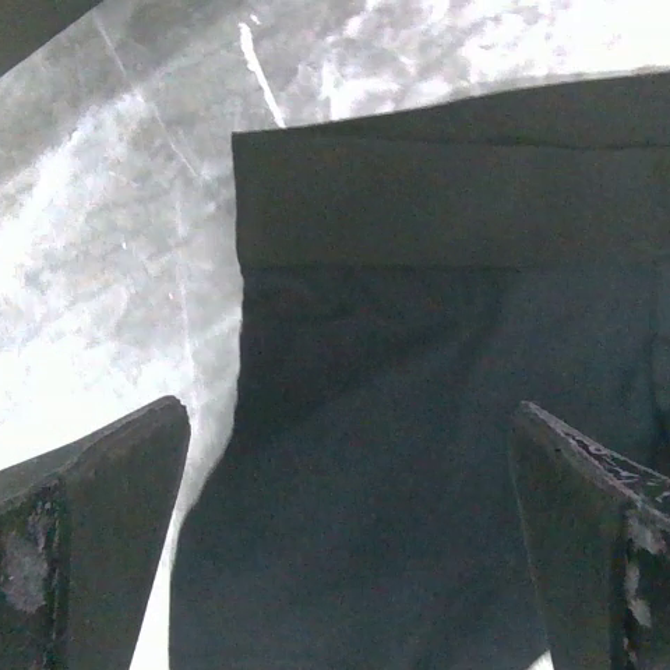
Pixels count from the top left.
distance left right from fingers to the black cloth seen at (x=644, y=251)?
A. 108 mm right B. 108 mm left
A
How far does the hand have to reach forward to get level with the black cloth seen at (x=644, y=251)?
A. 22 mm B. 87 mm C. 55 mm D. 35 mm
B
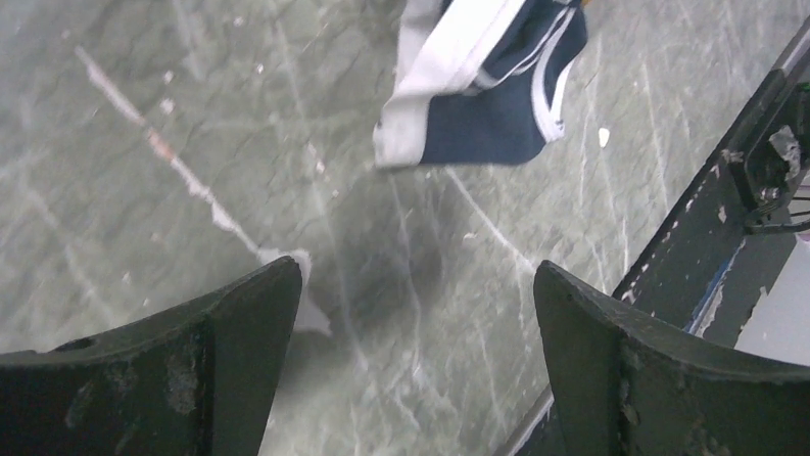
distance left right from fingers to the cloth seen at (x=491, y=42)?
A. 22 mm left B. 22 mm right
B
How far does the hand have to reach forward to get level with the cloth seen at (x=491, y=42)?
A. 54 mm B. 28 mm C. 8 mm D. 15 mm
B
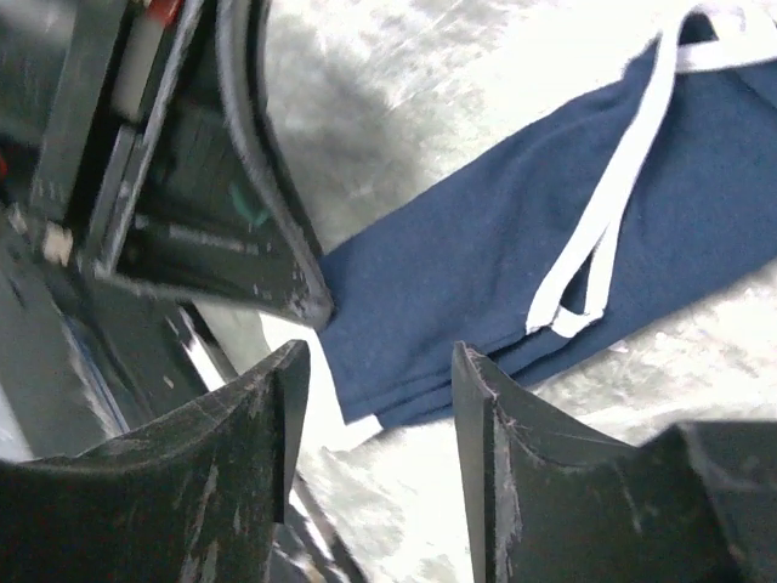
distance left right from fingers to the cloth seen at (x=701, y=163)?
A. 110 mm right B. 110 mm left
A
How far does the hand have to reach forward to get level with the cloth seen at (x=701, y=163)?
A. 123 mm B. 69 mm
B
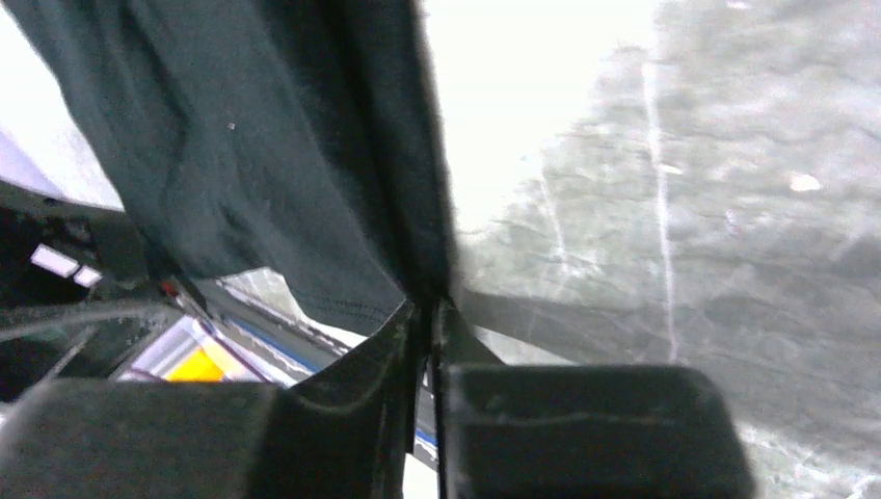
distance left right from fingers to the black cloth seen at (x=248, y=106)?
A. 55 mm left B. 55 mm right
A
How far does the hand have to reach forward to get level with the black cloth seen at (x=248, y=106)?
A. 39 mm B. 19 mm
A
